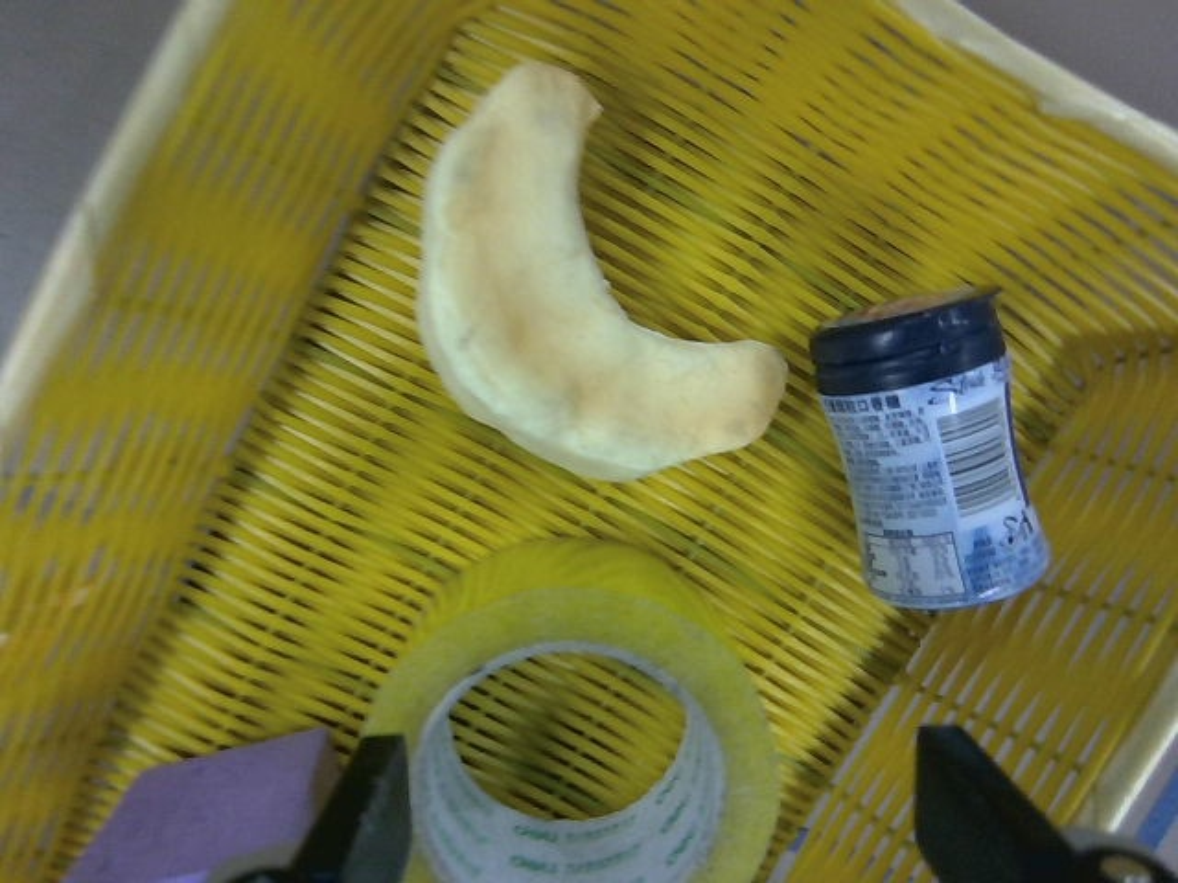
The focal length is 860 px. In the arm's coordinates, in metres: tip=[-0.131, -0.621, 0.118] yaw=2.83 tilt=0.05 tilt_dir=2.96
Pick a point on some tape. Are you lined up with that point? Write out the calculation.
Tape: pixel (554, 596)
Going straight down, the gripper lands at: (633, 658)
Offset right in the image ~ -0.019 m
Offset up in the image ~ 0.015 m
Image right, in the arm's axes = (cos(yaw), sin(yaw)) = (cos(2.83), sin(2.83)) = (-0.952, 0.307)
Image up, in the arm's axes = (-sin(yaw), cos(yaw)) = (-0.307, -0.952)
Move = offset right * image right + offset up * image up = -0.019 * (-0.952, 0.307) + 0.015 * (-0.307, -0.952) = (0.013, -0.020) m
Target = tip + move = (-0.131, -0.621) + (0.013, -0.020) = (-0.118, -0.641) m
Length of the move = sqrt(0.013**2 + (-0.020)**2) = 0.024 m
Lined up (within 0.02 m)? 0.024 >= 0.02, so no
